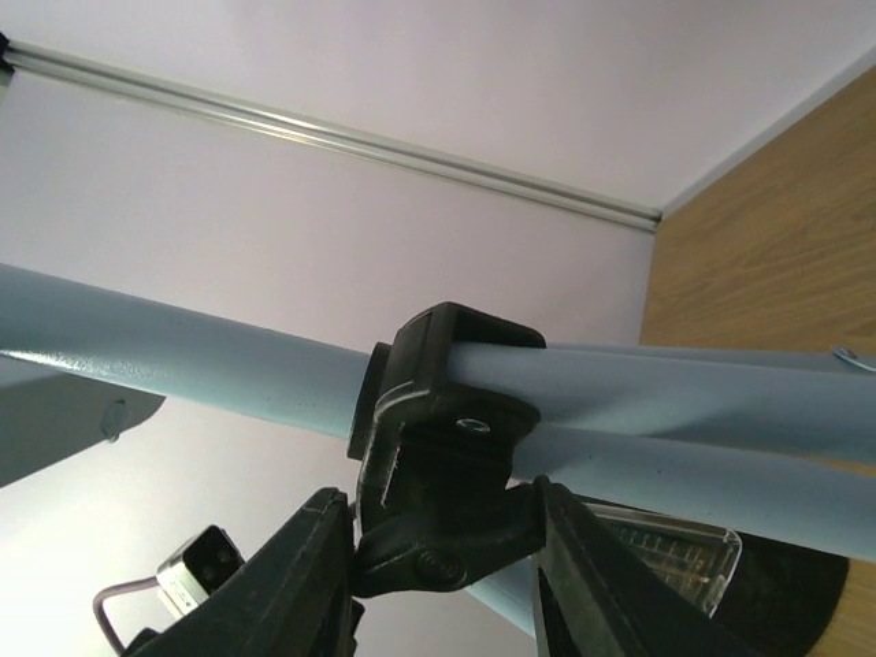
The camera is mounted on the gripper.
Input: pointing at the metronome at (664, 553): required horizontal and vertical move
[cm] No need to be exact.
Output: 15 centimetres to the right and 22 centimetres down in the gripper's frame.
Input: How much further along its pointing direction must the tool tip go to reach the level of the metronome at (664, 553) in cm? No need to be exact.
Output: Around 18 centimetres to go.
